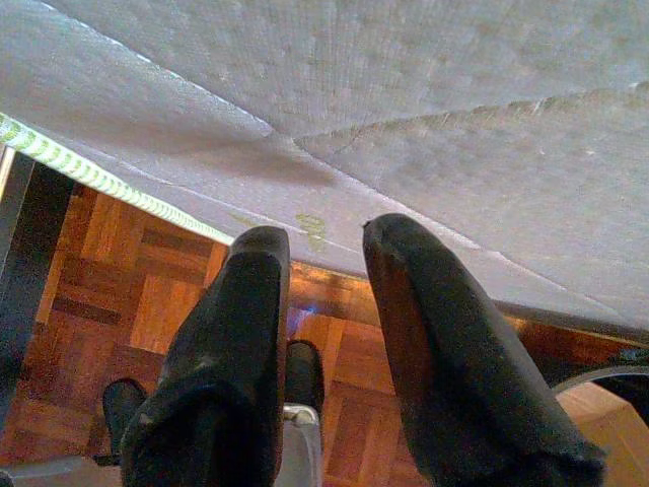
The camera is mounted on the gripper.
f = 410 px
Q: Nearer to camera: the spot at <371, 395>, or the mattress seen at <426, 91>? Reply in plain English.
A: Depth-wise, of the spot at <371, 395> and the mattress seen at <426, 91>, the nearer is the mattress seen at <426, 91>.
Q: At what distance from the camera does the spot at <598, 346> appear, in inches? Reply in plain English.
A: The range from the camera to the spot at <598, 346> is 26.5 inches.
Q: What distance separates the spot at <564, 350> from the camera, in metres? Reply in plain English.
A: The depth of the spot at <564, 350> is 0.683 metres.
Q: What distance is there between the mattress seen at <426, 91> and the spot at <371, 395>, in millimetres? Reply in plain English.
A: The vector from the mattress seen at <426, 91> to the spot at <371, 395> has a length of 673 millimetres.
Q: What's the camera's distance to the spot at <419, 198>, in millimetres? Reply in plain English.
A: The z-distance from the camera to the spot at <419, 198> is 141 millimetres.
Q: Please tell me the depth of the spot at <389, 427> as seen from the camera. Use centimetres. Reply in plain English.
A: Relative to the camera, the spot at <389, 427> sits at a depth of 68.1 centimetres.
